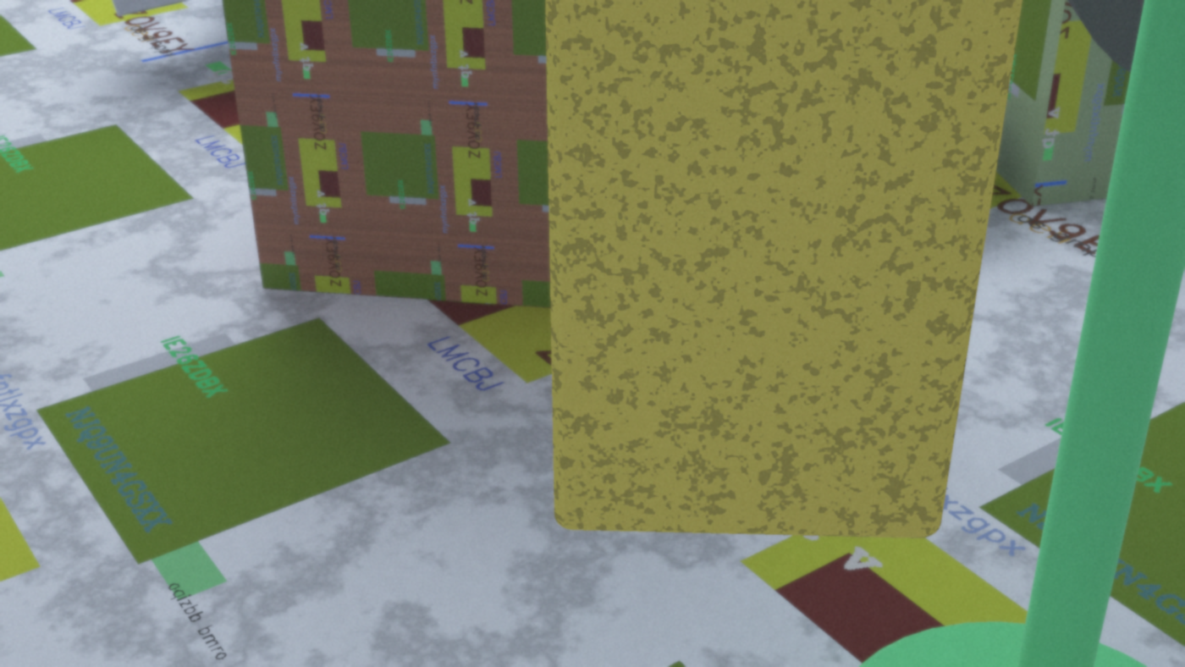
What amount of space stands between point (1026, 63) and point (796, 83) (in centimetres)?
65.6

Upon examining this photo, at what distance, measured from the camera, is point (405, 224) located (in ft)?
2.434

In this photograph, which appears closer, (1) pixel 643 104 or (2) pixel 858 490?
(1) pixel 643 104

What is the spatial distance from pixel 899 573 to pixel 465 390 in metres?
0.221

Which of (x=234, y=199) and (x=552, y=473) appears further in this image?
(x=234, y=199)

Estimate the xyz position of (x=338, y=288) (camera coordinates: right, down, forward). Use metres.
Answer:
(-0.130, -0.023, 0.767)

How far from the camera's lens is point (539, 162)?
2.341 feet

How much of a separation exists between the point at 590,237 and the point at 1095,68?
0.645 m

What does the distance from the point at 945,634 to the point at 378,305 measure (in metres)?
0.349

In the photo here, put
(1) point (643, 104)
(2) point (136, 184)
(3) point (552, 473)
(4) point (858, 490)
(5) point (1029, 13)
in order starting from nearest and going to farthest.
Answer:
(1) point (643, 104), (4) point (858, 490), (3) point (552, 473), (5) point (1029, 13), (2) point (136, 184)

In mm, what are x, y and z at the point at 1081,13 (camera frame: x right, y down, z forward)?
(155, -101, 473)

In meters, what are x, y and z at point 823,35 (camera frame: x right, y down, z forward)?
(0.034, -0.044, 0.221)

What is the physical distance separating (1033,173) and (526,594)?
42.9 centimetres

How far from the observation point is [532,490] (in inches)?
24.68

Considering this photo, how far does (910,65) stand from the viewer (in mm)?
223

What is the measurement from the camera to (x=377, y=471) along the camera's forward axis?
639 millimetres

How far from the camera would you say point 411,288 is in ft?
2.495

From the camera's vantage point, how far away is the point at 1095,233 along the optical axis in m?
0.821

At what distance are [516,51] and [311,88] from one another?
0.338 feet

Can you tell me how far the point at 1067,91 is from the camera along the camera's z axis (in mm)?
814

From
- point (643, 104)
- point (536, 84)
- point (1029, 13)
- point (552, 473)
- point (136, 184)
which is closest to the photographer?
point (643, 104)

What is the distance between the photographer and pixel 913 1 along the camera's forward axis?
21.8 cm

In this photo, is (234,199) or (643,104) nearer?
(643,104)
